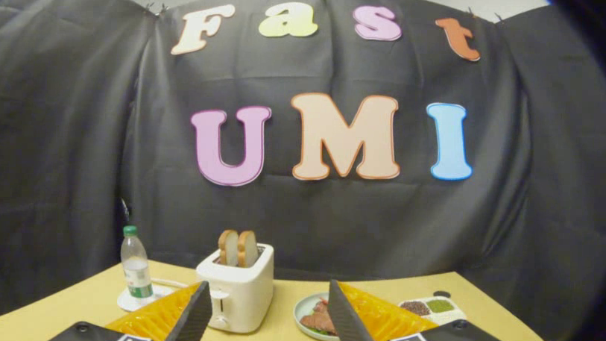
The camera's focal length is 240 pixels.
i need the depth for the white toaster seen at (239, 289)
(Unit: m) About 0.378 metres.
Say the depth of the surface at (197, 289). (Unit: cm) About 11.8 centimetres.
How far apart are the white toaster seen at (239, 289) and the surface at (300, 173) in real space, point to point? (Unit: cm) About 48.1 centimetres.
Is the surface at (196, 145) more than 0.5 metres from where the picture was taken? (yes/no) Yes.
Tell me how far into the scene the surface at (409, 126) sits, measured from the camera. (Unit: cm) About 75.8 centimetres.
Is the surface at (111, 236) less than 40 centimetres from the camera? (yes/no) No.
